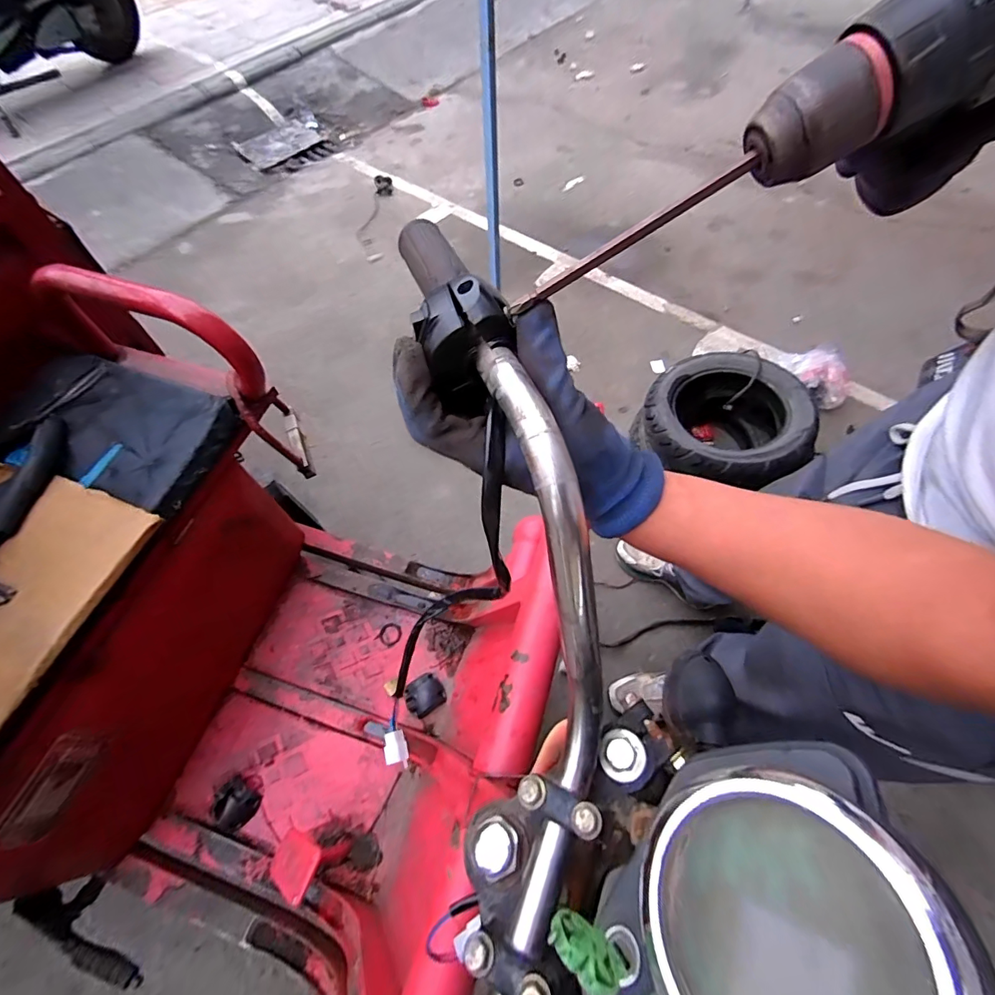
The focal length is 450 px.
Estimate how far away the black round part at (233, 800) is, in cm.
70.6
